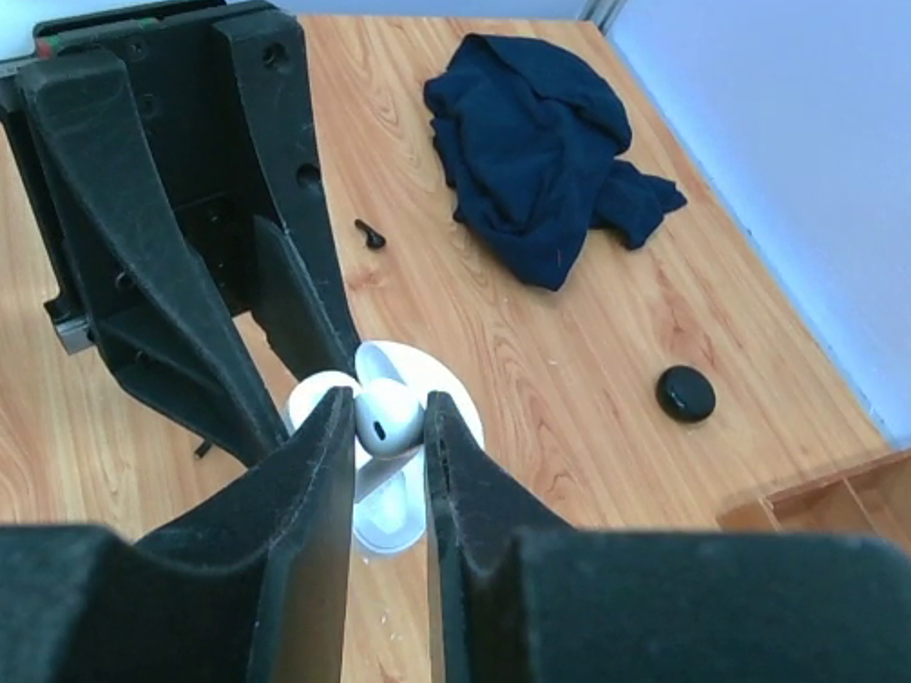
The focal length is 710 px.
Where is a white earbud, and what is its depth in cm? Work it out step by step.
Location: (388, 412)
Endpoints: (389, 379), (389, 455)
Size in the image = 455 - 379 = 76 px
Actual size: about 1.5 cm
Distance from the camera = focal length * actual size / size in the image = 710 * 1.5 / 76 = 14.0 cm
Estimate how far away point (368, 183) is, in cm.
60.5
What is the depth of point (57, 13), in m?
0.167
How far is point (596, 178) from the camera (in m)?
0.609
